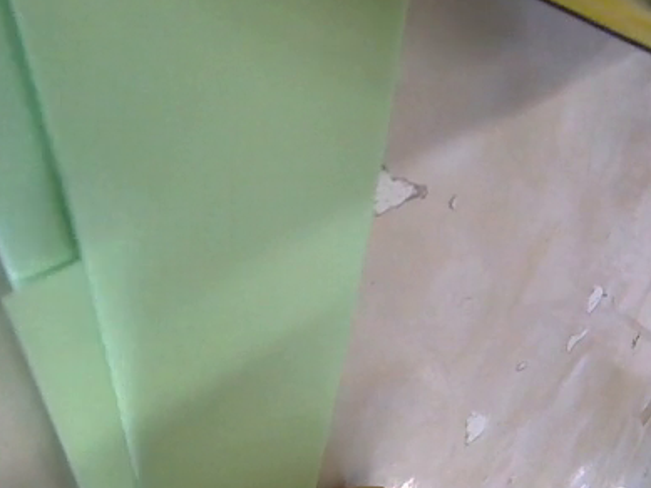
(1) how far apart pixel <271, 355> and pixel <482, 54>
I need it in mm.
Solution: 48 millimeters
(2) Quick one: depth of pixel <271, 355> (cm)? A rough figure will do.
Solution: 7 centimeters
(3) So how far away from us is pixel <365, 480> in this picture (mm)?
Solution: 93 millimeters
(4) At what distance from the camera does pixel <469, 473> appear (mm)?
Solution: 118 millimeters
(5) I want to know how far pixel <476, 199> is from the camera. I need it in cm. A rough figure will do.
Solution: 10 centimeters
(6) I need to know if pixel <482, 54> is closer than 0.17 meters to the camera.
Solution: Yes
